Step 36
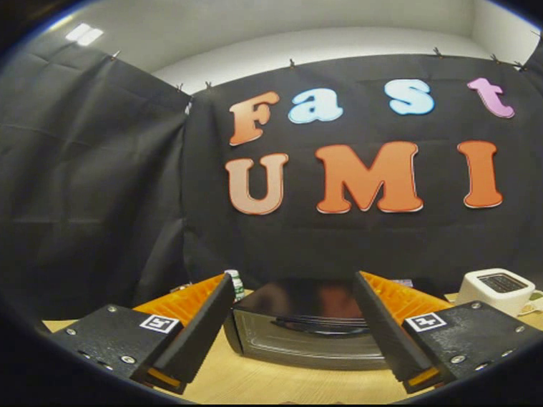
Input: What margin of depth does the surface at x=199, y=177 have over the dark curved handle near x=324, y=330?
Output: roughly 85.5 cm
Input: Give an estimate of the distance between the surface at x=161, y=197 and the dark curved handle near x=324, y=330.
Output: roughly 109.3 cm
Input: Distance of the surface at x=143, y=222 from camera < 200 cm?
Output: yes
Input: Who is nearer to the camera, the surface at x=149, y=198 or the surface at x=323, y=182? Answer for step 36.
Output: the surface at x=323, y=182
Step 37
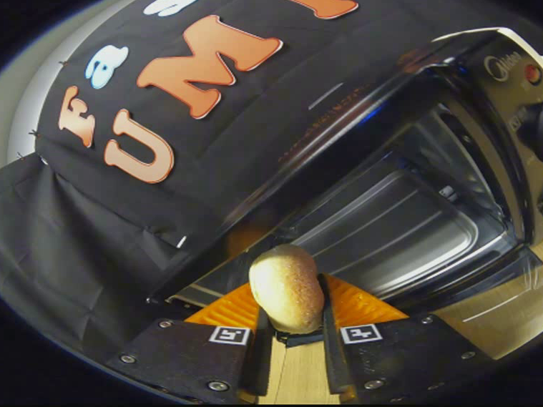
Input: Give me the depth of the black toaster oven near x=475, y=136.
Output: roughly 8.6 cm
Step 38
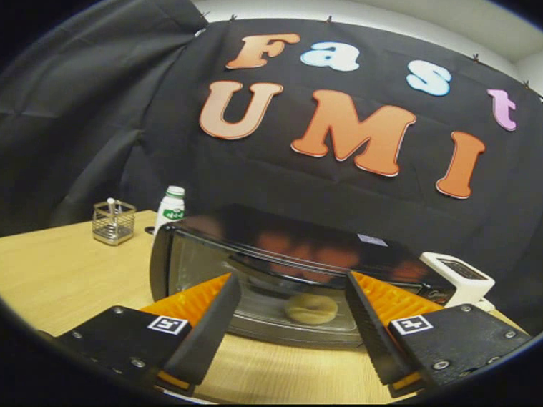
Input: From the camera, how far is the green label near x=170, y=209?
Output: roughly 54.7 cm
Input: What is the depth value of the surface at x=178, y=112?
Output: roughly 89.3 cm
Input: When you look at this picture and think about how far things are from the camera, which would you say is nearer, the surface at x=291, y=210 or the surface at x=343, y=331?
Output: the surface at x=343, y=331
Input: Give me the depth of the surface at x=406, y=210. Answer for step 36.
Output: roughly 74.2 cm
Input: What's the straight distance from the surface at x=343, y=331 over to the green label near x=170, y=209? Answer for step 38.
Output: roughly 48.3 cm
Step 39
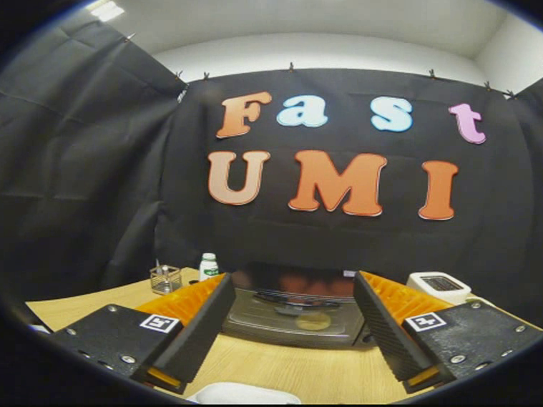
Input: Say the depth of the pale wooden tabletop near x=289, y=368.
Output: roughly 38.1 cm
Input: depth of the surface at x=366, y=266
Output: roughly 90.0 cm
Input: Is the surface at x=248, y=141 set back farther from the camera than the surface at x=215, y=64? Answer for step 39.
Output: no
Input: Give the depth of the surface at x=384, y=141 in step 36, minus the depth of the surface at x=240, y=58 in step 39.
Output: -51.9 cm
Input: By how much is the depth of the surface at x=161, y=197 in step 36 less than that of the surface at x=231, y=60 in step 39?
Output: 17.2 cm
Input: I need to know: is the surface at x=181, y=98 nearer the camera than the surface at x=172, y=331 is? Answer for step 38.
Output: no
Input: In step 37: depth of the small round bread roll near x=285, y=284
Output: roughly 10.5 cm
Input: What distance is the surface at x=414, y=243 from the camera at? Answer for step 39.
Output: roughly 83.7 cm
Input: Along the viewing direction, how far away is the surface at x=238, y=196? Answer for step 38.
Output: roughly 89.3 cm
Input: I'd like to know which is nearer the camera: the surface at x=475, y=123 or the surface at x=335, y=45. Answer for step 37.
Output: the surface at x=475, y=123
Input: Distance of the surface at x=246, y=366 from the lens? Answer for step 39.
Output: roughly 38.8 cm
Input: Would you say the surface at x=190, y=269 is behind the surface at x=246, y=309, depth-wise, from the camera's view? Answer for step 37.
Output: yes
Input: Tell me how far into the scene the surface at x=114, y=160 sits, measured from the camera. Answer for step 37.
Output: roughly 78.7 cm
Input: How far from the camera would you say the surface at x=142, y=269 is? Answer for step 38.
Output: roughly 46.3 cm
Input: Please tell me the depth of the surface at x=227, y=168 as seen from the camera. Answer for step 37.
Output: roughly 78.4 cm
